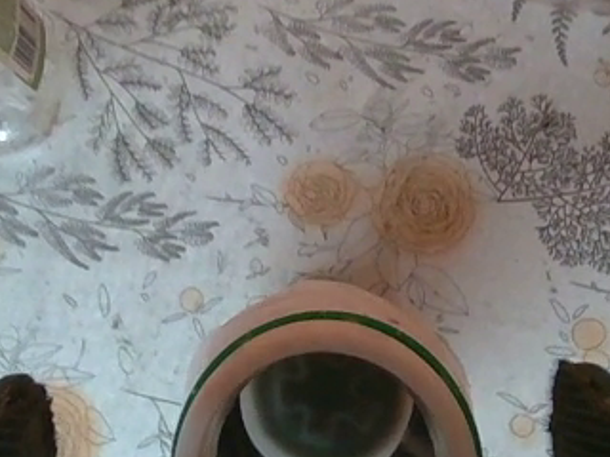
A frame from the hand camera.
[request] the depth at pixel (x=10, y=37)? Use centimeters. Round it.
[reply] 25 cm
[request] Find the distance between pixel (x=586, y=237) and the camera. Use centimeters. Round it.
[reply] 29 cm
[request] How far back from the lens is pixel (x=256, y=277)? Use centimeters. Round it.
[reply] 29 cm
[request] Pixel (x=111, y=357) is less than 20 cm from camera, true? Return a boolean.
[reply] false
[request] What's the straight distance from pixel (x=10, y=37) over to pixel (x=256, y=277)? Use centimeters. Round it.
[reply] 13 cm
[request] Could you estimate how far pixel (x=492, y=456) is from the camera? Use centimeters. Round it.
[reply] 28 cm
